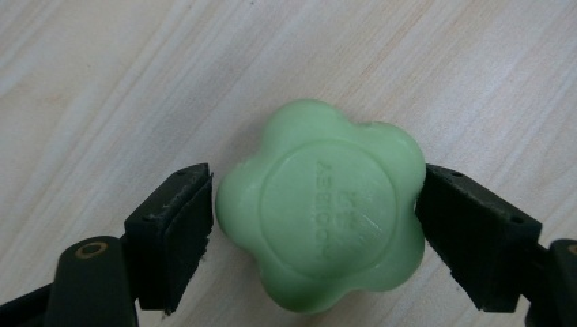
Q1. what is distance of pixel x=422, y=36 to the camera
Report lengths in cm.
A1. 11.7

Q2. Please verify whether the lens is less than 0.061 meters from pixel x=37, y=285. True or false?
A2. False

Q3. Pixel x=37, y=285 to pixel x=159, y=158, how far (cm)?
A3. 7.3

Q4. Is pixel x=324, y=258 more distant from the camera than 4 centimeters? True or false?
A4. True

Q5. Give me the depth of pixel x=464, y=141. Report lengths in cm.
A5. 11.6

